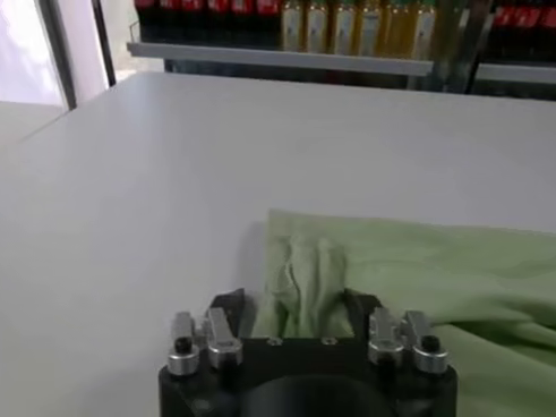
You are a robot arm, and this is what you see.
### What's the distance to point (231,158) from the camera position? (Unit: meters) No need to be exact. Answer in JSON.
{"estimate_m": 0.37}

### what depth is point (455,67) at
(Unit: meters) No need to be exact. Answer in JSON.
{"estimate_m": 0.97}

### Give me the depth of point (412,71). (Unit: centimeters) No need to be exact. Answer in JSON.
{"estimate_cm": 105}

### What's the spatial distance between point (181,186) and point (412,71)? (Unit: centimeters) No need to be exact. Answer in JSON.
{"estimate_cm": 93}

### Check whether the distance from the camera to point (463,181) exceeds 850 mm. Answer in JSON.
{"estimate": false}

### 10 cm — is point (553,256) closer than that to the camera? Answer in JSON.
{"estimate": false}

